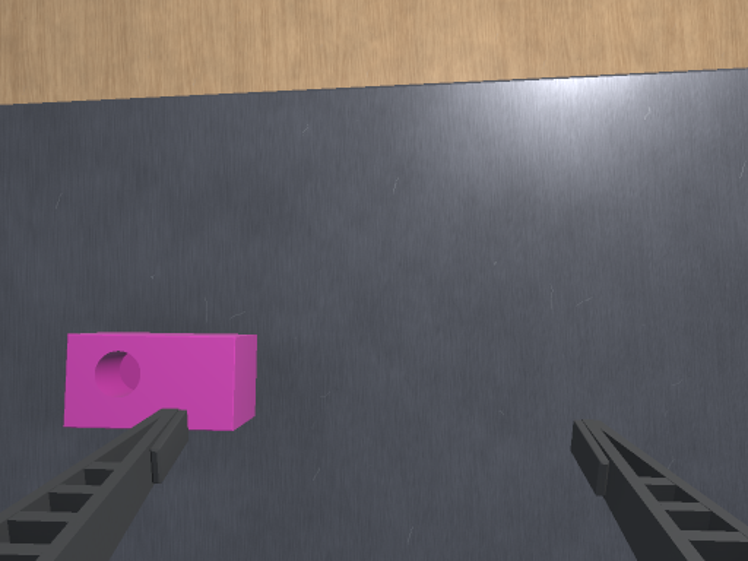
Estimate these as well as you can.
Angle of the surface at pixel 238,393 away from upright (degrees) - 2°
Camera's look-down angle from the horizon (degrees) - 86°
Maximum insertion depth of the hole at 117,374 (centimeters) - 2.9 cm
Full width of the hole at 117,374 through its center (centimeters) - 2.3 cm
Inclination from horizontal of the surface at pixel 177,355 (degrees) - 0°
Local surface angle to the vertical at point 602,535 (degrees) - 90°
